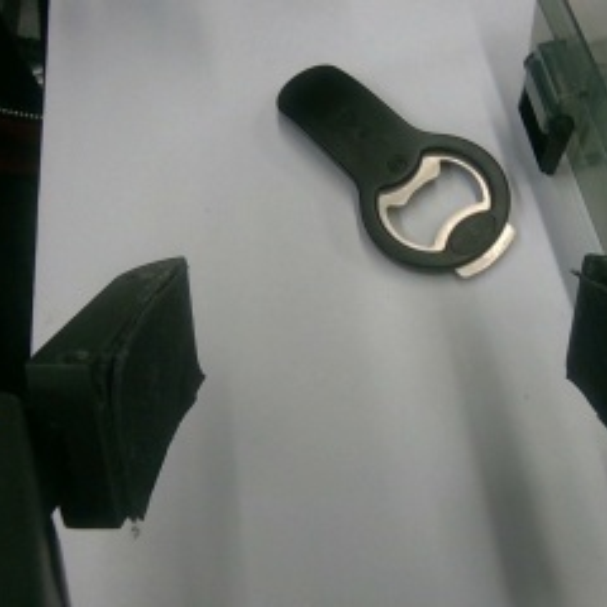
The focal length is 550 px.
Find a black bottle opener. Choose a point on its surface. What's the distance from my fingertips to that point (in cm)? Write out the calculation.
Where the fingertips would meet: at (386, 335), depth ≈ 11.2 cm
Black bottle opener: at (390, 155), depth ≈ 17.6 cm
Ahead = object depth − fingertip depth = 17.6 − 11.2 = 6.4 cm
Right of the fingertips ≈ 0.6 cm
Down from the fingertips ≈ -5.4 cm
Total distance = √(ahead² + right² + down²) = √(6.4² + 0.6² + (-5.4)²) = 8.4 cm
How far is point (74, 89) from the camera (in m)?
0.231
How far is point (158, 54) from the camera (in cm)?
22.9
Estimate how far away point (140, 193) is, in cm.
20.4
